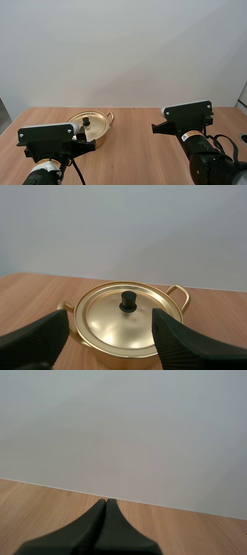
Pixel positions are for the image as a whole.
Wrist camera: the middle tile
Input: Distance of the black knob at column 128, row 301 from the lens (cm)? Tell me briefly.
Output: Looks like 21.9 cm.
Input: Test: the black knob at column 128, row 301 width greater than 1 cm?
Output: Yes
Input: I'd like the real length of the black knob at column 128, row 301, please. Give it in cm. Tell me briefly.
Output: That's around 3.2 cm.
